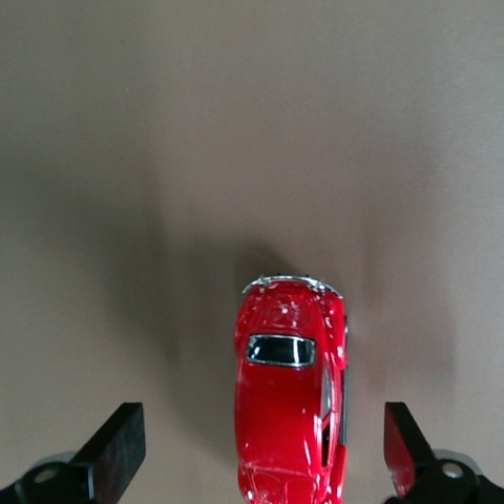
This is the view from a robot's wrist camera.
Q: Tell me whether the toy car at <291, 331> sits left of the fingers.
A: Nope.
